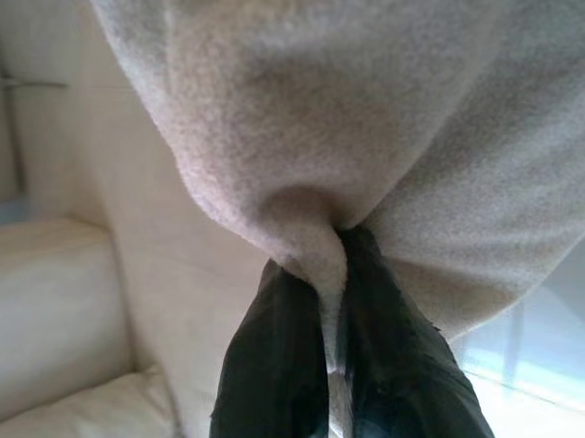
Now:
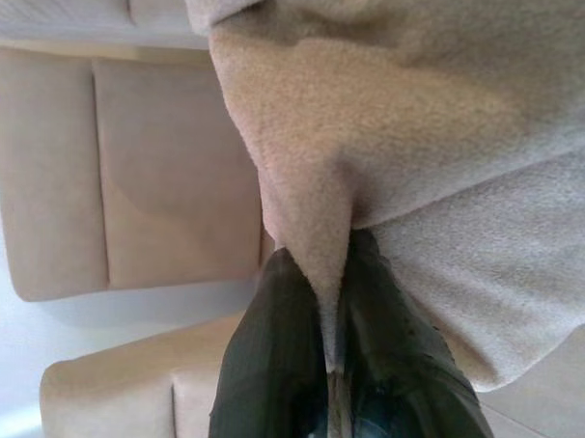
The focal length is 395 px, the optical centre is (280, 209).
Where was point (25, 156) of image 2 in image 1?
out of view
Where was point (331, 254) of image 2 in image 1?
moved
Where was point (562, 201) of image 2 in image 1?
moved
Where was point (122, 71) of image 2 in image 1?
out of view
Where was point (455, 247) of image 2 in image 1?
moved
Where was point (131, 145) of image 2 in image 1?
out of view
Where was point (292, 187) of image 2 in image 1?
moved
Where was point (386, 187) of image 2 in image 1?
moved
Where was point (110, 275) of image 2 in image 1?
out of view
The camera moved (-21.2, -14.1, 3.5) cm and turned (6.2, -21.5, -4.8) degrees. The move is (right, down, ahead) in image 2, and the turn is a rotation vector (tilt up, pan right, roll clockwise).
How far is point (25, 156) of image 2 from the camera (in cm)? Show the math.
Same point in image 1: out of view, so can't triangulate
Estimated depth ~ 82.3 cm
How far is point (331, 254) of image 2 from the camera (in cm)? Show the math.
Same point in image 1: it moved, so can't triangulate
Estimated depth ~ 6.7 cm
